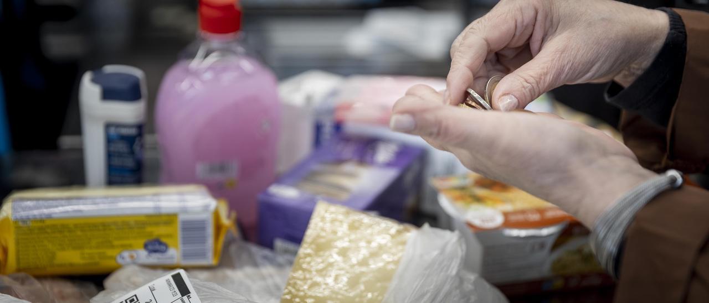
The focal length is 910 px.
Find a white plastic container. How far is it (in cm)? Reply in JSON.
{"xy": [113, 124], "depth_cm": 82.9}
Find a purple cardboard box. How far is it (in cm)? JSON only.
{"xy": [340, 184], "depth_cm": 85.5}
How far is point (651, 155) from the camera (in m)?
0.799
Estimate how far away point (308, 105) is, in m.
0.959
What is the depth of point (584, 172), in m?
0.619
